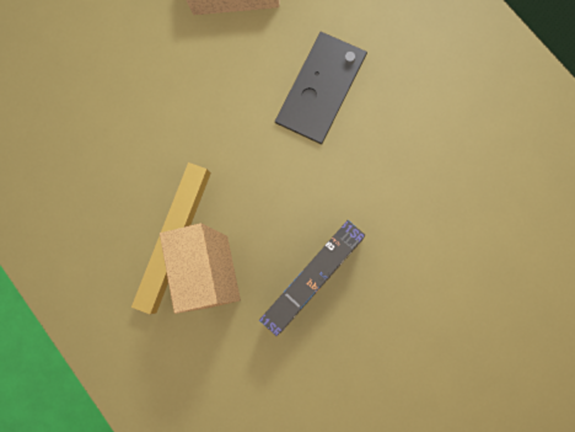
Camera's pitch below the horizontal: 79 degrees
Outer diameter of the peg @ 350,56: 0.5 inches
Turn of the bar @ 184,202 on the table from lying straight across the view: 70 degrees
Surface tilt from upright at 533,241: 90 degrees
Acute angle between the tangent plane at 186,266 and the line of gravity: 90 degrees
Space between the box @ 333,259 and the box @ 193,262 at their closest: 1.6 inches
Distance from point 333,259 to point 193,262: 6.4 inches
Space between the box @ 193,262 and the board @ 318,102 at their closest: 6.7 inches
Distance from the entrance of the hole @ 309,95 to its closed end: 0.2 inches
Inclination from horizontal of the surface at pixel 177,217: 0 degrees
